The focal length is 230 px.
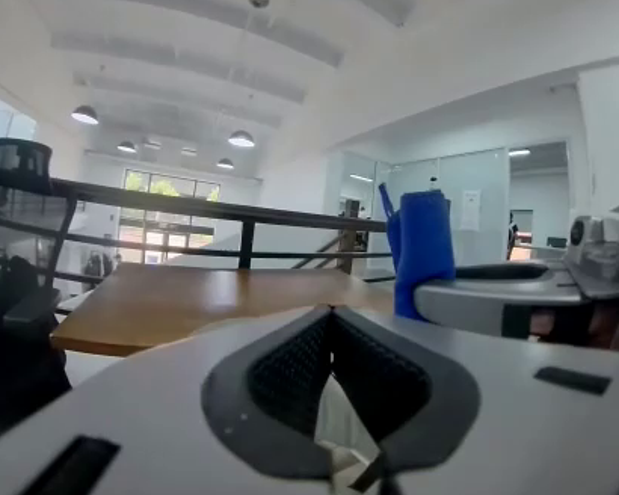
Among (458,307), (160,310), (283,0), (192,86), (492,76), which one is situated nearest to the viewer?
(458,307)

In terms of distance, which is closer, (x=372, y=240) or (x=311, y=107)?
(x=311, y=107)

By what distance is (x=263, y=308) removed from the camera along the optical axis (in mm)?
662

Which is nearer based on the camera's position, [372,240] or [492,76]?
[492,76]

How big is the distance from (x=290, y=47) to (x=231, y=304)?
3762mm

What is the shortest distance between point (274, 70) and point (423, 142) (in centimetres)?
320.6

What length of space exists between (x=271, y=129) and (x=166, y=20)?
3.64m

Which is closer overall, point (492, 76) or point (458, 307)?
point (458, 307)

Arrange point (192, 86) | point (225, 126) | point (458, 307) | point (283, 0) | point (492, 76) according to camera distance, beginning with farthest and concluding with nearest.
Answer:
point (225, 126) > point (192, 86) > point (283, 0) > point (492, 76) > point (458, 307)

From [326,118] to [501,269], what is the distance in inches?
154.33

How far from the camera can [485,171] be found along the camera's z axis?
9.363 feet

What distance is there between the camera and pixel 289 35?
252.7cm

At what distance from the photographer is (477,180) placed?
2988 millimetres

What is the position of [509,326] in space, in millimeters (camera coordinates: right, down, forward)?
(107, 49, 101)

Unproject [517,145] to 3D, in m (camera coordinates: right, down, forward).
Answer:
(2.975, -1.309, 2.303)

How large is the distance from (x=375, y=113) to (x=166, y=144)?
5716 mm

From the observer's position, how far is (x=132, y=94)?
12.360 feet

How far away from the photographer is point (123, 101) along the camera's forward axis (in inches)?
157.62

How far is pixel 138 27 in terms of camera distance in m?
2.12

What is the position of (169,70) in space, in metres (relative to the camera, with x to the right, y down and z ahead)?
(-2.824, -3.272, 3.221)

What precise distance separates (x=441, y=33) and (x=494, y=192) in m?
2.41

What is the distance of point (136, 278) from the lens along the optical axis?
0.68m

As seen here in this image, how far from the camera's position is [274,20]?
2235 mm
